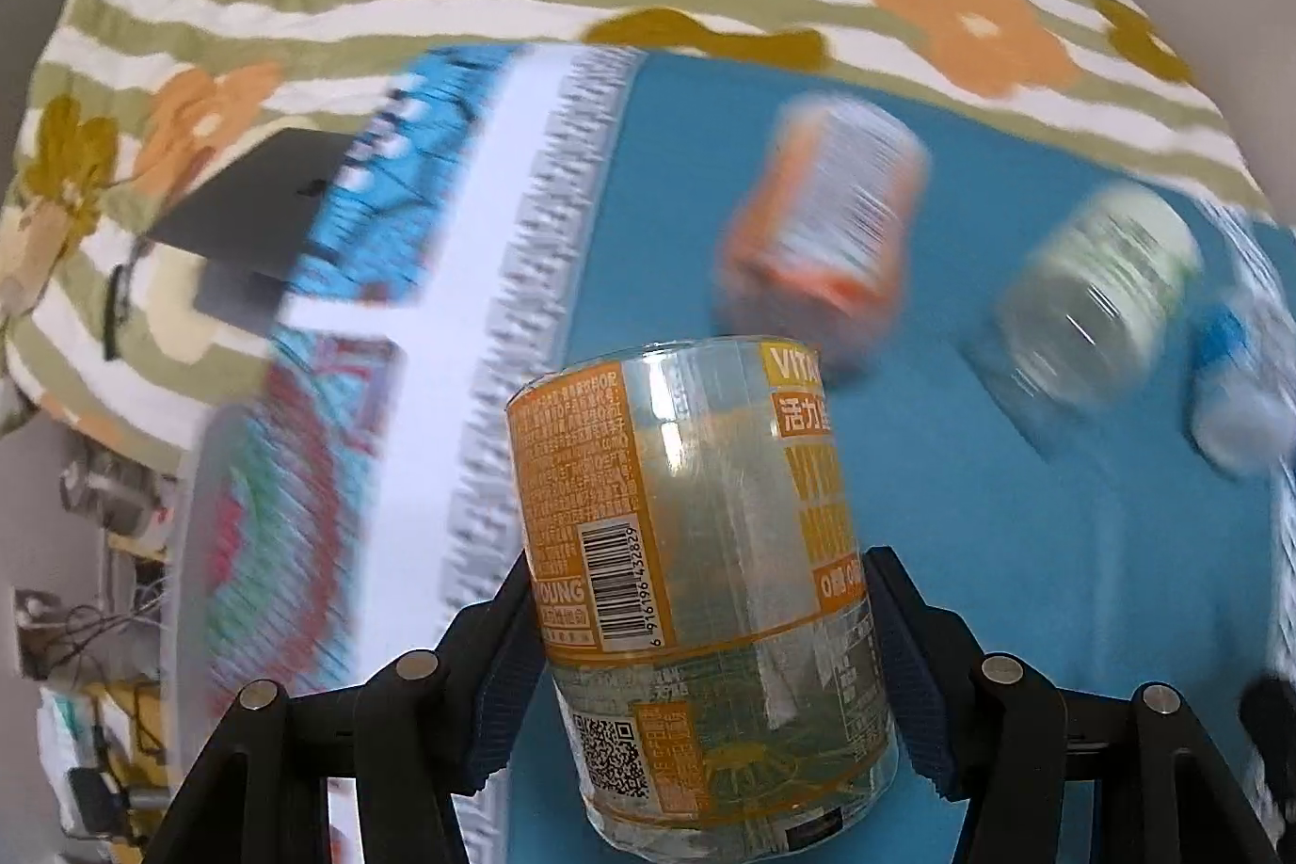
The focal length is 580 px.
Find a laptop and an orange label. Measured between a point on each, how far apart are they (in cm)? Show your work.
Laptop: pixel (247, 225), depth ≈ 33.1 cm
Orange label: pixel (578, 497), depth ≈ 8.2 cm
Difference in the image plane ≈ 38.2 cm
Depth difference = 33.1 - 8.2 = 24.9 cm
Straight-line distance = √(difference in the image plane² + depth difference²) = √(38.2² + 24.9²) = 45.6 cm
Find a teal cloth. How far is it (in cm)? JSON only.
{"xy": [1045, 581], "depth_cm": 19.8}
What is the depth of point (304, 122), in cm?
45.3
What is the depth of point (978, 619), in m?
0.19
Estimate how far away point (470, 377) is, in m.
0.20
